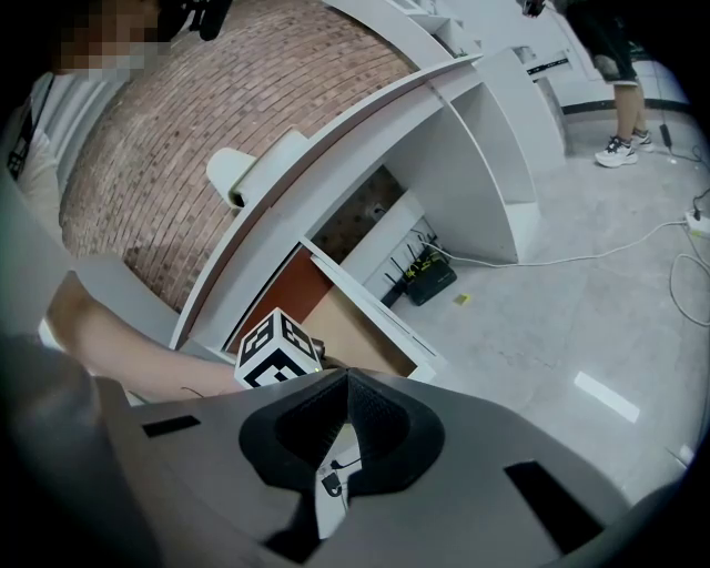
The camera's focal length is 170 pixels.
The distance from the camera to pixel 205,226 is 0.63 m.
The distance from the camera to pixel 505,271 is 0.56 m.
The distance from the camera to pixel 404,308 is 0.88 m.
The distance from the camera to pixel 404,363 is 0.25 m.
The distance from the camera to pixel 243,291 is 0.28 m.
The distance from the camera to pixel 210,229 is 0.64 m.
